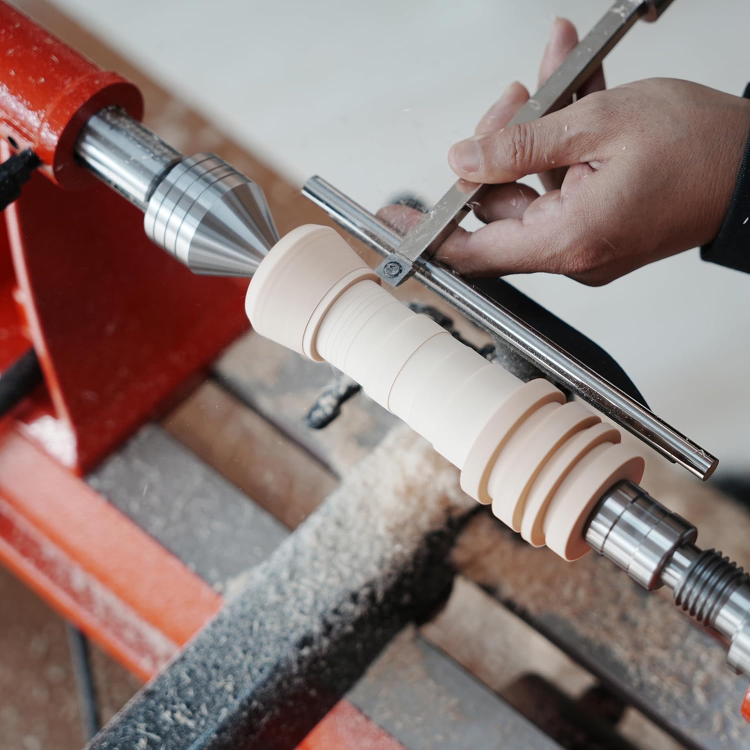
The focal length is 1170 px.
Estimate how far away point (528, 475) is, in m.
0.416
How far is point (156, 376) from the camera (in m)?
0.678
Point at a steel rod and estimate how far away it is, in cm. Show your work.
Pixel: (518, 335)
Edge pixels: (305, 185), (710, 473)
Apparent size = √((710 − 305)² + (473 − 185)²) = 497 px
Actual size ≈ 20.0 cm
Distance = focal length × actual size ÷ apparent size = 1170 × 20.0 ÷ 497 = 47.1 cm
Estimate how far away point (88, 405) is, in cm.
66.2
